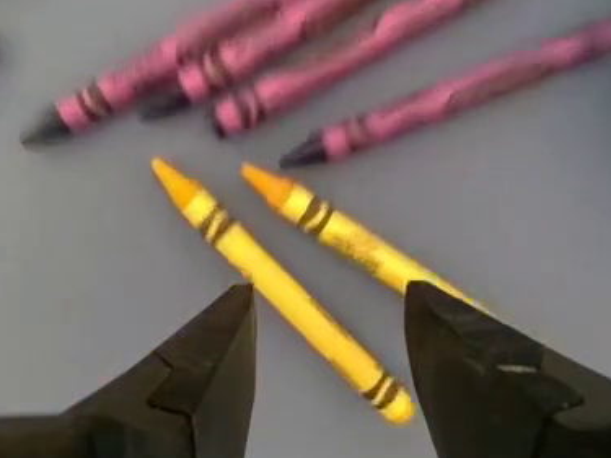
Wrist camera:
In 3D, how far are the fingertips from the yellow crayon at (x=220, y=229)? A rough figure will do.
=> ~4 centimetres
How big is the gap between the gripper tips and the pink crayon at (x=514, y=72)? A rough figure will do.
=> ~8 centimetres
